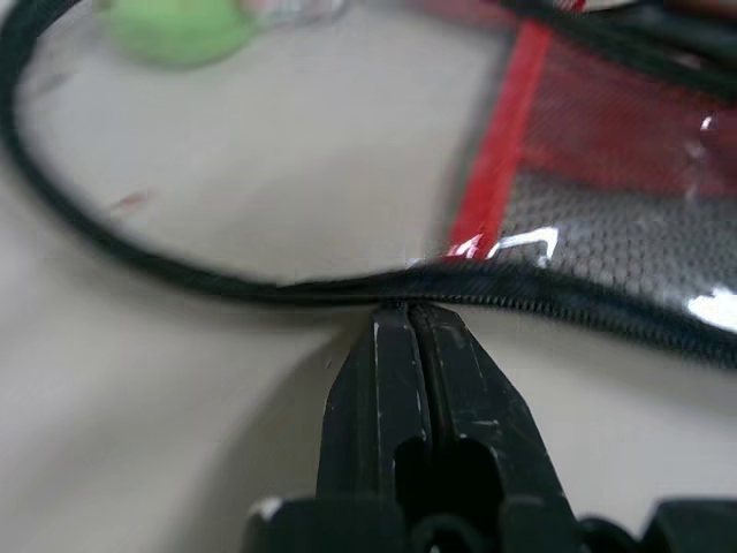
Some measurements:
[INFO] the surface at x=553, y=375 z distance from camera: 9.7 cm
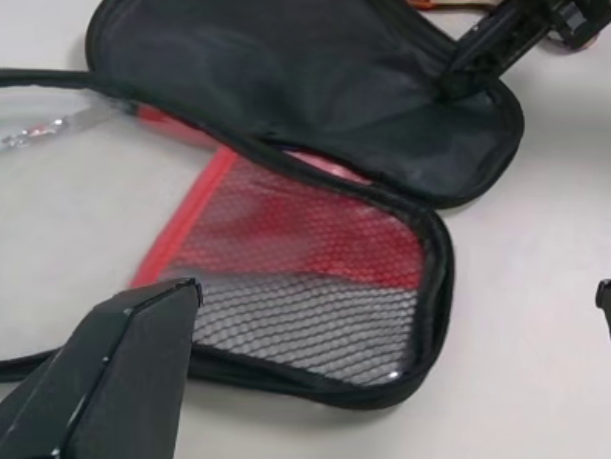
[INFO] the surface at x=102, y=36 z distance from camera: 37.0 cm
